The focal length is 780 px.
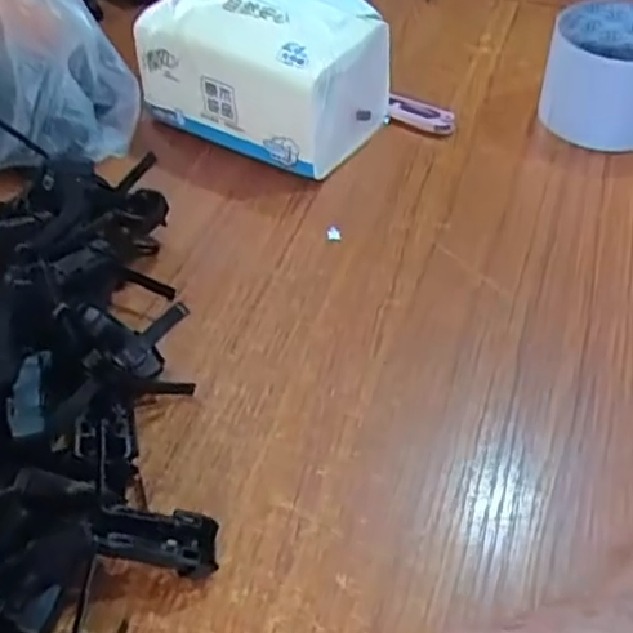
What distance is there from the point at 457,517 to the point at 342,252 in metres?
0.17

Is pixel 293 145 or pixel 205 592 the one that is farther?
pixel 293 145

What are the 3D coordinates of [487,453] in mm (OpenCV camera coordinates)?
(75, 60, 340)

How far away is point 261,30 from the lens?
44.0cm

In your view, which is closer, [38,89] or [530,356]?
[530,356]

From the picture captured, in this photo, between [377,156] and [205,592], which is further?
[377,156]

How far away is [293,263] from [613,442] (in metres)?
0.18

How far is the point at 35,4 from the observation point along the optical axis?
0.44 metres

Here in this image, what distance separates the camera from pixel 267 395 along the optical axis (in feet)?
1.18

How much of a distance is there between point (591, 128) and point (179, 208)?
309mm

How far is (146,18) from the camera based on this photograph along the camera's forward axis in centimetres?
46.3

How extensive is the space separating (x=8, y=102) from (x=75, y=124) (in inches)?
1.48

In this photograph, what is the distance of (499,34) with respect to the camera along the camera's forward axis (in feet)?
1.91

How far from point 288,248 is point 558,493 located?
0.19m

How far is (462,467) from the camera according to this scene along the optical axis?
33.3cm

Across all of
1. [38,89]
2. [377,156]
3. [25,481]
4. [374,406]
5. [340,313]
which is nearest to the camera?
[25,481]

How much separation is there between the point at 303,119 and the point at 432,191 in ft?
0.29

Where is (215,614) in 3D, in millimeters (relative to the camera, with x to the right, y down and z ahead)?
(-37, 111, 291)

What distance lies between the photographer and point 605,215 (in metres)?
0.44

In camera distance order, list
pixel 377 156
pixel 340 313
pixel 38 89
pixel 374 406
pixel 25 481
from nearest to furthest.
1. pixel 25 481
2. pixel 374 406
3. pixel 340 313
4. pixel 38 89
5. pixel 377 156

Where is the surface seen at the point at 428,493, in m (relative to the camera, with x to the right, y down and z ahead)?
(0.047, 0.074, 0.325)

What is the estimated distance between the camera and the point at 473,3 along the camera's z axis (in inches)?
24.64

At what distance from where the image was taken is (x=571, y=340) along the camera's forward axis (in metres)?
0.39
